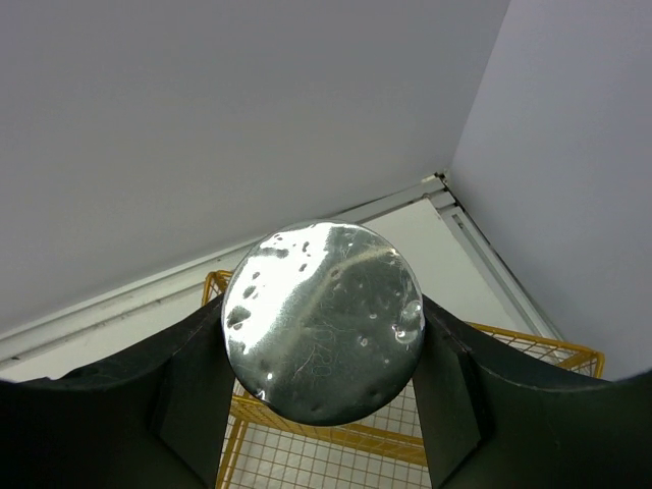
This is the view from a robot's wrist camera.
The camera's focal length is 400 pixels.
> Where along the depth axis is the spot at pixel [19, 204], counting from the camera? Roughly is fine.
36cm
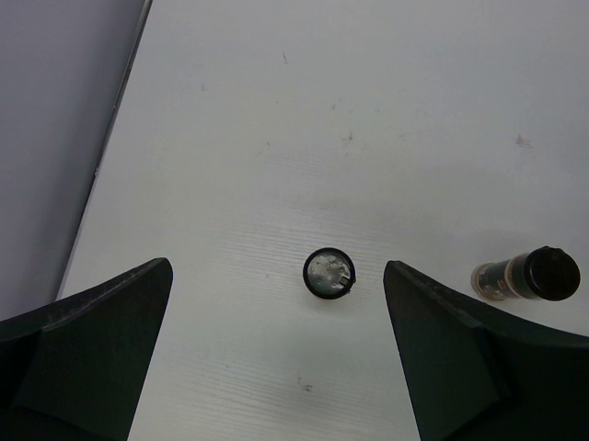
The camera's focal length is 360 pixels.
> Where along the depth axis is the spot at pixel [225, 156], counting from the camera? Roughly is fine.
42cm
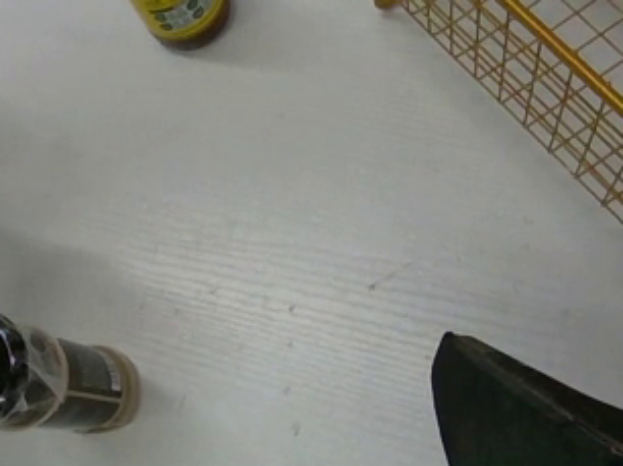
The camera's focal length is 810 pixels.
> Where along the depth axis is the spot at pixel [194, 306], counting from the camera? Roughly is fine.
36cm
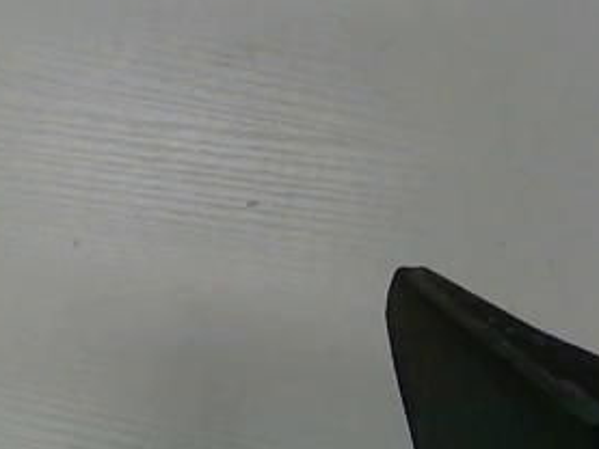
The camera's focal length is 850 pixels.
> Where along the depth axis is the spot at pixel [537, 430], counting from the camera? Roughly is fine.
10cm
